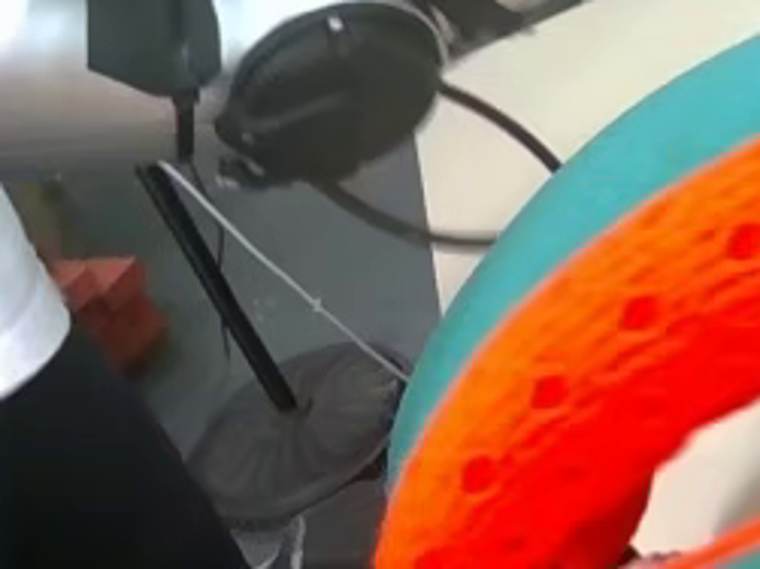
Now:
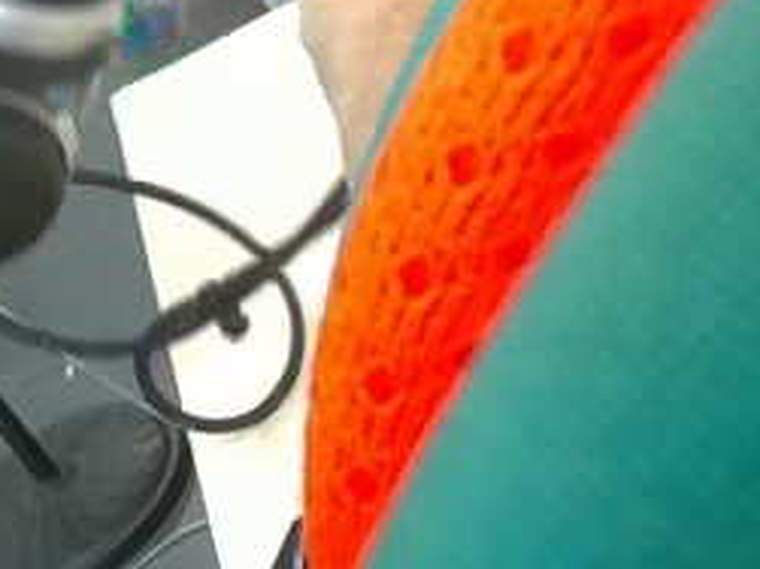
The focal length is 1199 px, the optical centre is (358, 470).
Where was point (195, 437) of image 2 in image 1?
hidden
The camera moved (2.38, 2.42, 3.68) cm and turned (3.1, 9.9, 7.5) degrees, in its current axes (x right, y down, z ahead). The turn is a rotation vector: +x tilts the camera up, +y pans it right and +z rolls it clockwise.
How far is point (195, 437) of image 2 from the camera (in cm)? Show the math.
Same point in image 1: hidden, so can't triangulate
Depth ≈ 52.1 cm
